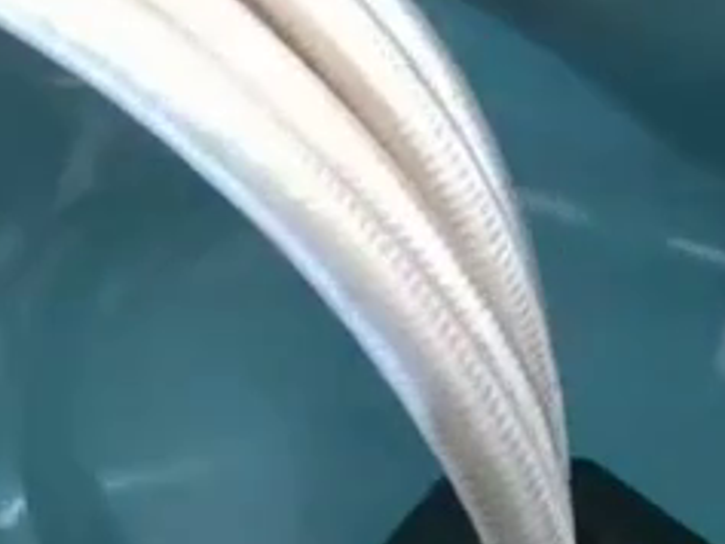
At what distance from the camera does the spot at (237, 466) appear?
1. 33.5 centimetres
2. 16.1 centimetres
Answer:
2
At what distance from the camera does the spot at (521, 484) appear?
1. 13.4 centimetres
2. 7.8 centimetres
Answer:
2
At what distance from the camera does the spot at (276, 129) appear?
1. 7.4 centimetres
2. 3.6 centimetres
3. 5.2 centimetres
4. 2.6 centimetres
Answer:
1
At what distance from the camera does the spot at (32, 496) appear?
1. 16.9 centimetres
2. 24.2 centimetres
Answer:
1
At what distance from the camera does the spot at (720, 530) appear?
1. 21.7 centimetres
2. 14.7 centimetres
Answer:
2
